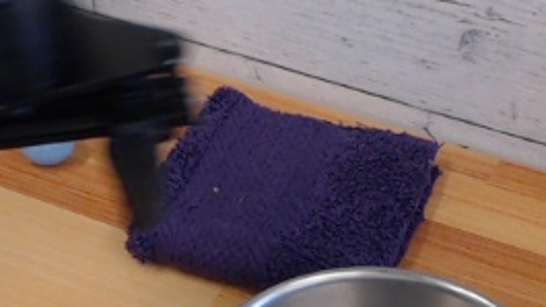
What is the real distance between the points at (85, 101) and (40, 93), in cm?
2.2
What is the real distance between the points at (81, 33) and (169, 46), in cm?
2.7
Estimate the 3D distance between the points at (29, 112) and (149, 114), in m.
0.037
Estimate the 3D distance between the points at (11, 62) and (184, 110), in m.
0.053
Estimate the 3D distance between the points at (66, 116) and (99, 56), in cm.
2.3
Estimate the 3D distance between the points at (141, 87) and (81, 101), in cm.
2.1
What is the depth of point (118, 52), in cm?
34.6
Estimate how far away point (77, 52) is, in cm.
34.8
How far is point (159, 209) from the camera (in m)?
0.387
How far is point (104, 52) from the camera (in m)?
0.347
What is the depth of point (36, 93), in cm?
34.2
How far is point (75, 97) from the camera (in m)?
0.363
